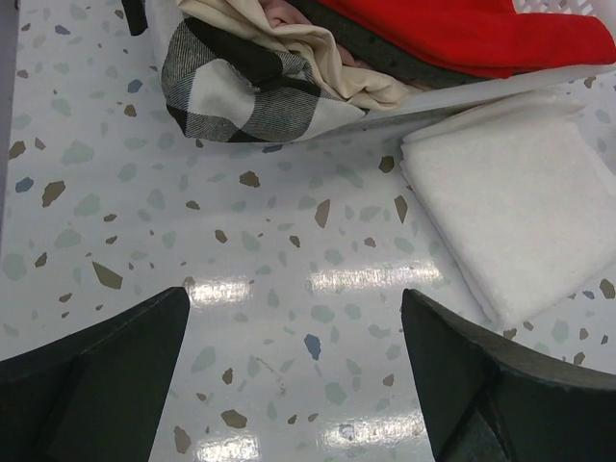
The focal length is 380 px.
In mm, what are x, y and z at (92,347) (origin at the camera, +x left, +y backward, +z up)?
(51, -85, -26)

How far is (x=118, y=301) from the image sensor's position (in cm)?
31.1

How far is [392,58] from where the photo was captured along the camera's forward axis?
22.6 cm

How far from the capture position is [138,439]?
0.105 metres

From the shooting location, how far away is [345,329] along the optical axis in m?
0.322

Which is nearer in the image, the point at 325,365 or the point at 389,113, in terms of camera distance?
the point at 389,113

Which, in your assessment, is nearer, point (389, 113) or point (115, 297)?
point (389, 113)

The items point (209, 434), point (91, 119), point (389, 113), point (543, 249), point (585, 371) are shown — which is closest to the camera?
point (585, 371)

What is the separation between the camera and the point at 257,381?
1.006ft

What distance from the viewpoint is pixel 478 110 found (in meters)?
0.344

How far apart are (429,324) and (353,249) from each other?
226 mm

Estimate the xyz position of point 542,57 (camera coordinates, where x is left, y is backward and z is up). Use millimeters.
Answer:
(-156, -254, 121)

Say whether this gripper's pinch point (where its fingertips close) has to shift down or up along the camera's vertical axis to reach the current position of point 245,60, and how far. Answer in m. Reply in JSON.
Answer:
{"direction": "up", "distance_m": 0.111}

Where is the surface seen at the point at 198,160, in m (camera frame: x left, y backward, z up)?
(0.106, -0.345, 0.068)

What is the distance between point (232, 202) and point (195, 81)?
0.159 m

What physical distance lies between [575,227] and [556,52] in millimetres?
151

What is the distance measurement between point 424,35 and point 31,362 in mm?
236

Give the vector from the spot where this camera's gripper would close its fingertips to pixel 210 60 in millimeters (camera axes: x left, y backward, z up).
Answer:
(45, -42, 113)

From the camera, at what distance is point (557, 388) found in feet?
0.185

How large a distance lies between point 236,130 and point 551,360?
18.5 cm

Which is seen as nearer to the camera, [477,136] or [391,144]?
[477,136]

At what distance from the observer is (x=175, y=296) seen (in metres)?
0.133

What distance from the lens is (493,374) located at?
0.245ft

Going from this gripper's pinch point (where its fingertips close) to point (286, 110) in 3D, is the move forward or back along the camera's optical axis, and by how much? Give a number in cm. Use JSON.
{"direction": "forward", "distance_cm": 6.5}

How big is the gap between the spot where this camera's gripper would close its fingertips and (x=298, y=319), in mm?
179

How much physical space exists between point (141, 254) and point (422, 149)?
0.258 meters

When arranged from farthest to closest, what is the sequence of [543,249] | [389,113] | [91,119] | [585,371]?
[91,119] > [543,249] > [389,113] > [585,371]
